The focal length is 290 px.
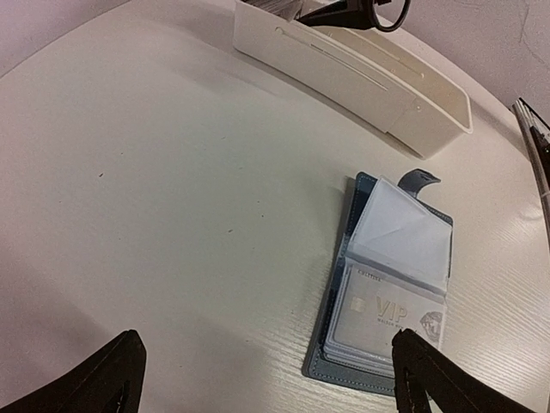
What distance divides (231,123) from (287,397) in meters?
0.20

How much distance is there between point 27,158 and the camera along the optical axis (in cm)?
17.3

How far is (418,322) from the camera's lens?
174mm

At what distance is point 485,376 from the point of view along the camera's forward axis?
0.17 m

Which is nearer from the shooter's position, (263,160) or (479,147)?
(263,160)

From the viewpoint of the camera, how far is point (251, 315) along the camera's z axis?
166 millimetres

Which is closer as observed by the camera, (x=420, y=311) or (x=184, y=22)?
(x=420, y=311)

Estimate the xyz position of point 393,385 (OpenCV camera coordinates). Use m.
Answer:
(0.083, 0.122, 0.155)

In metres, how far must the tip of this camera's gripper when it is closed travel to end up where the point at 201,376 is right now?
0.07

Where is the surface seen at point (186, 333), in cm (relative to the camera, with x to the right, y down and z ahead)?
(-4.6, 7.5, 15.2)

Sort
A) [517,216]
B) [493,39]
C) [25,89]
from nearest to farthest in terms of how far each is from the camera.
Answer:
1. [25,89]
2. [517,216]
3. [493,39]

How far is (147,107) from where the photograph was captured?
0.733ft

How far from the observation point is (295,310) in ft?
0.57

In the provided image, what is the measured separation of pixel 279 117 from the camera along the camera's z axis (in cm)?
25.4

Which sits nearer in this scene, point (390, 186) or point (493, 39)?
point (390, 186)

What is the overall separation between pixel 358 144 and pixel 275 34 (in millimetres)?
135

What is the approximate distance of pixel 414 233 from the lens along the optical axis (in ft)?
0.69

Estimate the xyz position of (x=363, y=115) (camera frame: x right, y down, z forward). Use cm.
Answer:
(9.9, -8.8, 28.0)

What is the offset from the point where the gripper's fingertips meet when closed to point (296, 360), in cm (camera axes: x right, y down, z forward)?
(1.8, 4.3, 6.5)

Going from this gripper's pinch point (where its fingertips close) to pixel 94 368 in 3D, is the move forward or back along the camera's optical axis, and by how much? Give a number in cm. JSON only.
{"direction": "back", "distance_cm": 2.9}

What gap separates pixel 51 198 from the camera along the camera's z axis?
16.6cm

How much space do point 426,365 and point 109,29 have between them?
0.40m

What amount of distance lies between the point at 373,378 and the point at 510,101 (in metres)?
0.72

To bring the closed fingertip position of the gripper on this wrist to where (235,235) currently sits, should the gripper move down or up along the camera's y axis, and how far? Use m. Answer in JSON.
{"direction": "up", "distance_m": 0.031}

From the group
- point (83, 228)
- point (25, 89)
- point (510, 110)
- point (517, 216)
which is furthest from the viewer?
point (510, 110)

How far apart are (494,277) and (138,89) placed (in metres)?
0.39

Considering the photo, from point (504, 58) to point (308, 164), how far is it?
613 millimetres
